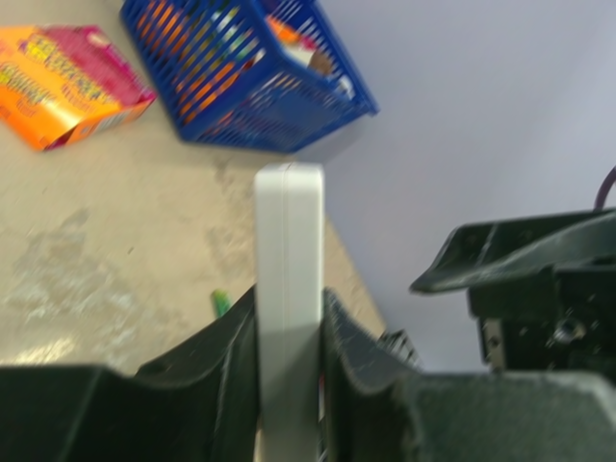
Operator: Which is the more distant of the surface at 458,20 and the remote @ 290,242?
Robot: The surface at 458,20
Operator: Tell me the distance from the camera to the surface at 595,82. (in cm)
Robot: 61.9 centimetres
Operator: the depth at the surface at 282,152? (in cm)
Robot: 78.0 centimetres
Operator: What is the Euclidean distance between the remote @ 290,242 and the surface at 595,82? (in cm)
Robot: 74.6 centimetres
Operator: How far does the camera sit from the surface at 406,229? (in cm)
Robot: 79.7 centimetres
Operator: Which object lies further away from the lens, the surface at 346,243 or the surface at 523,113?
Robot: The surface at 346,243
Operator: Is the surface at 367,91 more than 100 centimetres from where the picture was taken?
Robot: No
